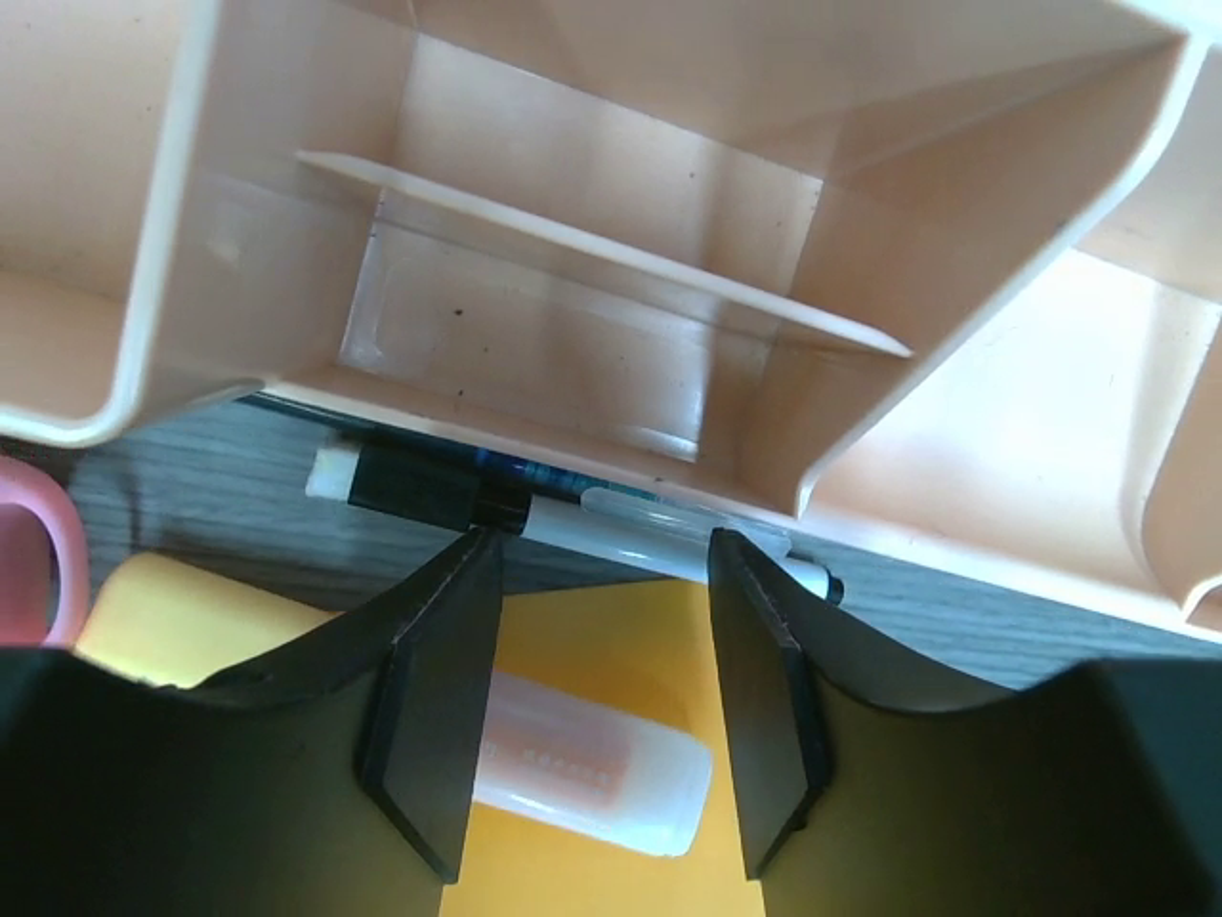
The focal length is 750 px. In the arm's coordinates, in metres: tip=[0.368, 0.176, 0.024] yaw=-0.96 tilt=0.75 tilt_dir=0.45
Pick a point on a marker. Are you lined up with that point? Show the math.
Marker: pixel (478, 501)
Where the gripper would land if lowered vertically: (598, 546)
Offset right in the picture: about -0.024 m
Offset up in the picture: about 0.009 m
Picture right, in the arm's axes = (cos(yaw), sin(yaw)) = (cos(-0.96), sin(-0.96)) = (0.574, -0.819)
Picture up, in the arm's axes = (-sin(yaw), cos(yaw)) = (0.819, 0.574)
Move = offset right * picture right + offset up * picture up = -0.024 * (0.574, -0.819) + 0.009 * (0.819, 0.574) = (-0.006, 0.025) m
Target = tip + move = (0.368, 0.176) + (-0.006, 0.025) = (0.362, 0.201) m
Length of the move = sqrt((-0.006)^2 + 0.025^2) = 0.026 m
Lined up (within 0.02 m)? 0.026 >= 0.02, so no
